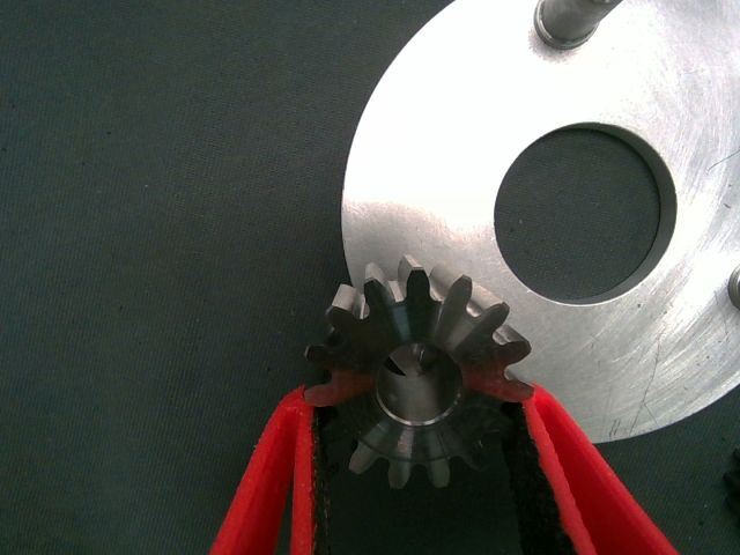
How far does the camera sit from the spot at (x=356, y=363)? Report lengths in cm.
It's about 7.9 centimeters away.
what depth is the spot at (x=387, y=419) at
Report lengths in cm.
About 8.2 centimeters.
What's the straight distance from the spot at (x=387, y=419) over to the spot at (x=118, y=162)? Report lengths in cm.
About 11.7 centimeters apart.
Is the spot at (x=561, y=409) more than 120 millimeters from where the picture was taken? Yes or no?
No.
